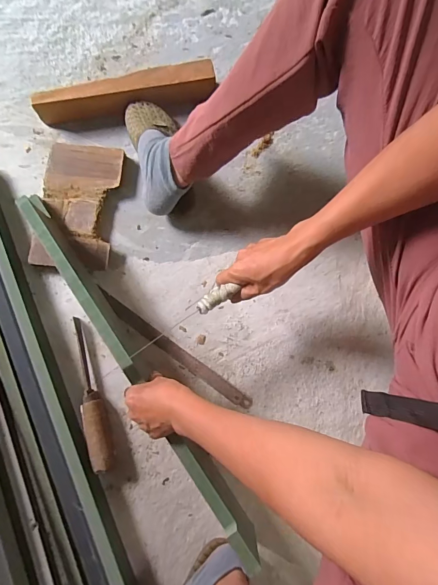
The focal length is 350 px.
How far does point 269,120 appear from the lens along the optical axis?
44.0 centimetres

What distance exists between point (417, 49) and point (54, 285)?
56.5 cm

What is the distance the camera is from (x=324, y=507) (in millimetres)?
228

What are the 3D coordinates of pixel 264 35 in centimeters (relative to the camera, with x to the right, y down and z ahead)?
(5.0, -28.1, 38.4)

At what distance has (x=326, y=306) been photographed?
585mm

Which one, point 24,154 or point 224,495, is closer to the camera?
point 224,495

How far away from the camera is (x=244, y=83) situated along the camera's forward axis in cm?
40.3

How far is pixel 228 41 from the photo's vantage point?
0.69m

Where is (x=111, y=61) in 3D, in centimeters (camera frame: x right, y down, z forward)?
(-20.9, -44.8, 68.1)

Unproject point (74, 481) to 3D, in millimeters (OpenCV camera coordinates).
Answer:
(-213, 279, 517)

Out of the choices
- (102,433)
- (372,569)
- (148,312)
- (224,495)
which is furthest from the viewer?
(148,312)

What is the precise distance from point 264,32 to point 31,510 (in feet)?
2.20

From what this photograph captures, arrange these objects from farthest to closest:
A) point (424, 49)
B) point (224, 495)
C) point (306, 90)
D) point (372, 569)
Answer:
1. point (224, 495)
2. point (306, 90)
3. point (424, 49)
4. point (372, 569)

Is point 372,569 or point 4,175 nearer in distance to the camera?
point 372,569

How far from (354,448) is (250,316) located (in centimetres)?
33.0

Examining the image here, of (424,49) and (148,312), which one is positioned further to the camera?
(148,312)

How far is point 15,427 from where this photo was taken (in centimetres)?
51.7

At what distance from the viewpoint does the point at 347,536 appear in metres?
0.21

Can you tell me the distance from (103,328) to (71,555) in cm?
31.4

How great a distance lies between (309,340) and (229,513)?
0.904 ft

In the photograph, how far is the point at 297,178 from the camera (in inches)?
24.95

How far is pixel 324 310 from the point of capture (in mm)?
584
